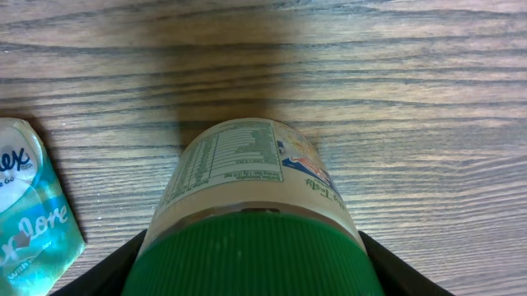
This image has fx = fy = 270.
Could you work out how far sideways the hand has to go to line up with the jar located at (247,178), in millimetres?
3 mm left.

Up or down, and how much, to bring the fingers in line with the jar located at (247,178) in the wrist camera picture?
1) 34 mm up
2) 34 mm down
1

